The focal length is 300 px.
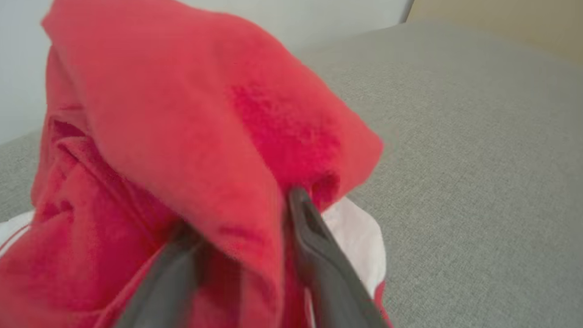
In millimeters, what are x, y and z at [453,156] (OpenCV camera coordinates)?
(144, -6, 283)

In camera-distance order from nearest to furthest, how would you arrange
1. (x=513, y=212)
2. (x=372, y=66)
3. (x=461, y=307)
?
(x=461, y=307) < (x=513, y=212) < (x=372, y=66)

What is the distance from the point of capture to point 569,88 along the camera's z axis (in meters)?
0.437

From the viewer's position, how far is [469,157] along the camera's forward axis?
11.26 inches

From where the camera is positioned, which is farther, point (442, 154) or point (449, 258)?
point (442, 154)

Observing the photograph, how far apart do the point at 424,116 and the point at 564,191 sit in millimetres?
135

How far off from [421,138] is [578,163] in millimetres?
156

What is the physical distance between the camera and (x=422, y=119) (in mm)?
326

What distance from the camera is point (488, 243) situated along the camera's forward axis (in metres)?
0.212

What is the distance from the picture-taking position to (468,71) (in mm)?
438

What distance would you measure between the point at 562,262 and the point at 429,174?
105 mm

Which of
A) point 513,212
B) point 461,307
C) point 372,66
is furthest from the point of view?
point 372,66

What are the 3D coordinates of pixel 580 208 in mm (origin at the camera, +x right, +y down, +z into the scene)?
(237, 37, 258)

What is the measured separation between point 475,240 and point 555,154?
17.5 centimetres

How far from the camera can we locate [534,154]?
1.005ft

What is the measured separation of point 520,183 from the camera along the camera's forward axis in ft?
0.879

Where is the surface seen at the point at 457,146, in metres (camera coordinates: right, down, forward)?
(0.153, -0.015, 0.296)

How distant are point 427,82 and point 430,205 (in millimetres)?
219

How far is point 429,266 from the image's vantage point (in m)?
0.191

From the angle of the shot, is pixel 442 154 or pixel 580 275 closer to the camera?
pixel 580 275

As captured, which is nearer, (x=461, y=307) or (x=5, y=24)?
(x=461, y=307)

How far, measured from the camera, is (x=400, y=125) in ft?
1.031

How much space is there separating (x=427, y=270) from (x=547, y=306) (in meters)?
0.071
